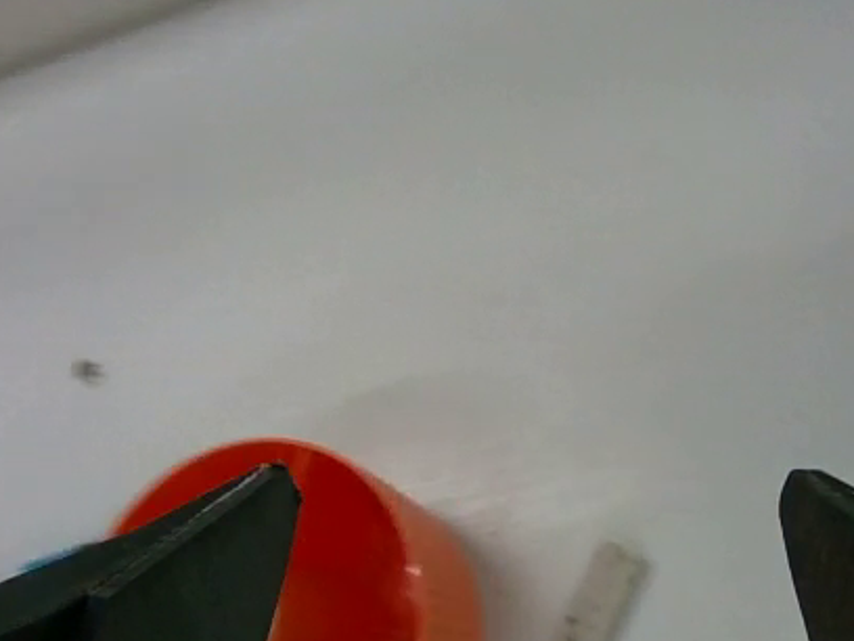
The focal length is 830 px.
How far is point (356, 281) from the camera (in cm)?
45.3
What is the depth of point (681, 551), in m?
0.362
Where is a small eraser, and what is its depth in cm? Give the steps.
Position in the image: (616, 572)
Edge pixels: (575, 594), (624, 618)
Size in the image = sqrt((624 - 575)**2 + (618 - 594)**2) = 55 px
True size ~ 2.4 cm
Distance = focal length * true size / size in the image = 830 * 2.4 / 55 = 36.2 cm
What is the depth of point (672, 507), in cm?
36.9
